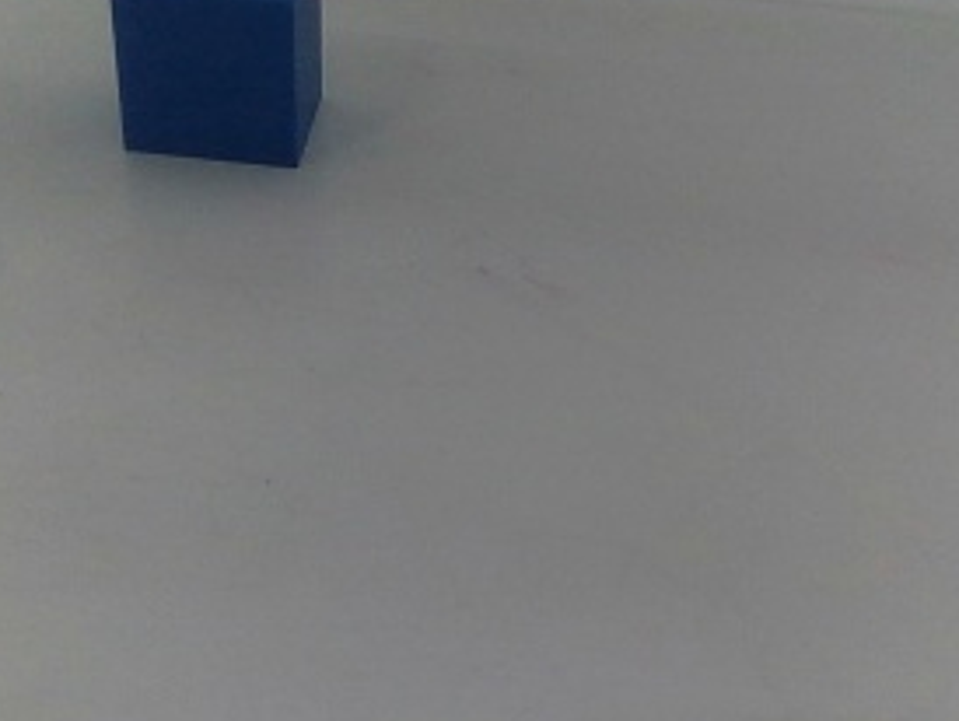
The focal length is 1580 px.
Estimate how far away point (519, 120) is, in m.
0.517
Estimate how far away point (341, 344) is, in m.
0.406
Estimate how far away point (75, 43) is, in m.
0.531
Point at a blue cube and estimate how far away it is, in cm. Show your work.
Pixel: (211, 43)
Edges: (113, 43), (320, 43)
Size in pixels = 320 - 113 = 207 px
Real size: about 6.0 cm
Distance = focal length * real size / size in pixels = 1580 * 6.0 / 207 = 45.8 cm
